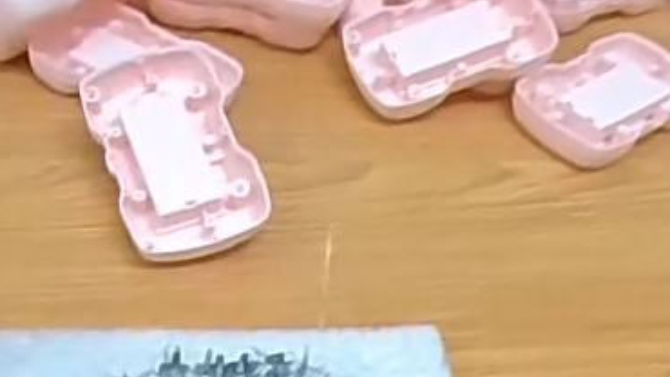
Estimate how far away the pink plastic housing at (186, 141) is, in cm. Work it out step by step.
Endpoints: (139, 55), (214, 253)
Real span ~ 8.3 cm
Span in pixels = sqrt((214 - 139)**2 + (253 - 55)**2) = 212 px
Focal length ~ 1030 px
Depth = focal length * real span / span in pixels = 1030 * 8.3 / 212 = 40.3 cm
